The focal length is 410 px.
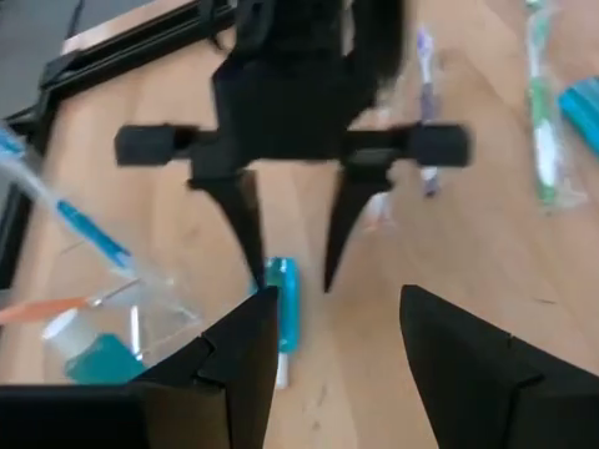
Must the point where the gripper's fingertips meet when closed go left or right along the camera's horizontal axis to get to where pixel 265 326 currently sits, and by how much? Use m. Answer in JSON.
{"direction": "left", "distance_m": 0.017}

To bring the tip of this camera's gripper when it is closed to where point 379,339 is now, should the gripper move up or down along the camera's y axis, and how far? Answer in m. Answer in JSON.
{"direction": "down", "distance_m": 0.054}

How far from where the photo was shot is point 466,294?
25.8 centimetres

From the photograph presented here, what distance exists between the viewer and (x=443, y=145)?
19.4 centimetres

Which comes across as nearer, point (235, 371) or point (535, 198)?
point (235, 371)

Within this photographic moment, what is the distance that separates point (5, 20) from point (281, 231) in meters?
4.27

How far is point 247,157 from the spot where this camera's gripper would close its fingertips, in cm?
11.3

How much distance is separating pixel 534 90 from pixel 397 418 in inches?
10.67

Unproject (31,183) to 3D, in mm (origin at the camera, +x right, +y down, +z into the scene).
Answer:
(-171, -26, 256)

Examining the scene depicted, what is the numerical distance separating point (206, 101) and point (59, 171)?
0.20 meters

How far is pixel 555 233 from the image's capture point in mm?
260

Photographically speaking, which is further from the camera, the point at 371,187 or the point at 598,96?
the point at 598,96

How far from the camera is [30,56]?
2811mm

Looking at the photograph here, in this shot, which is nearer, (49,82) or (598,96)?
(598,96)

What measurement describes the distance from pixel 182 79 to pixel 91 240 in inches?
11.73

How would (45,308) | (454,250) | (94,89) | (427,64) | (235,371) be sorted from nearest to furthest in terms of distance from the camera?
(235,371) → (45,308) → (454,250) → (427,64) → (94,89)

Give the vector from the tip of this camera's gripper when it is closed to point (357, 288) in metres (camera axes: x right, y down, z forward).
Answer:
(0.030, 0.025, 0.174)

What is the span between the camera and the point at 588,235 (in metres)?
0.25

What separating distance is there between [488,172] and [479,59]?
0.13 meters

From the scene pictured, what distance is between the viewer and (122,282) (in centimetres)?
35.3

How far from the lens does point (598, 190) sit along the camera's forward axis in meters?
0.27

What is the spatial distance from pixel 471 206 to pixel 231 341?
0.846 feet

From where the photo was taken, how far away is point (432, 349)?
0.08m

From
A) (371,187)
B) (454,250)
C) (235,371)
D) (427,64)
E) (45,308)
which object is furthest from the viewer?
(427,64)

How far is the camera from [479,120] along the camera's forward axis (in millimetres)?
327

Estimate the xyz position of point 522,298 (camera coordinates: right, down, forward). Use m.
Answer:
(0.137, 0.046, 0.246)

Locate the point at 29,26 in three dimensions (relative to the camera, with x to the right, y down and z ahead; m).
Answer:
(-2.097, -1.535, 3.121)
